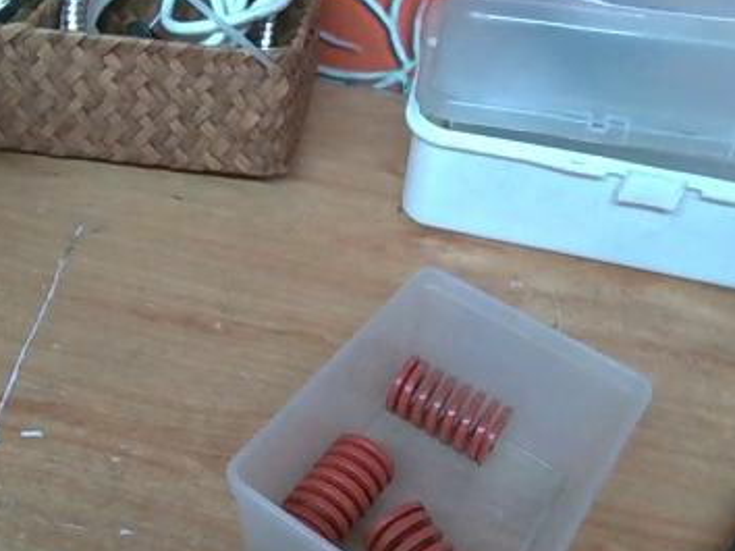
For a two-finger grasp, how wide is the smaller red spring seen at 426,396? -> Approximately 2.7 cm
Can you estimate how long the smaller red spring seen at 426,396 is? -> Approximately 5.2 cm
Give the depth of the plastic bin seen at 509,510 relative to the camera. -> Approximately 35.8 cm
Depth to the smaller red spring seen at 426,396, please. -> Approximately 36.6 cm
